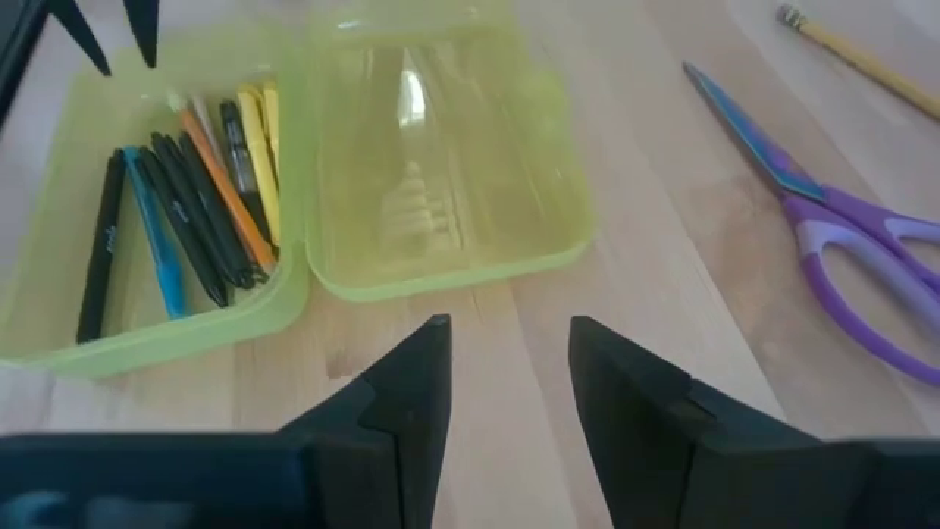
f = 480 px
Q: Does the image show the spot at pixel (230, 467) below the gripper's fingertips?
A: Yes.
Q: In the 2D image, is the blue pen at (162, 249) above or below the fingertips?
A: Above.
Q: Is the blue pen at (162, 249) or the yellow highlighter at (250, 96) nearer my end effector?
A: The blue pen.
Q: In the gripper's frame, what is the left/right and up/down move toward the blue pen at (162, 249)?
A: 17.9 cm left; 2.8 cm down.
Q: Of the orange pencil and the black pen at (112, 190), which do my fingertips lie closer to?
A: The orange pencil.
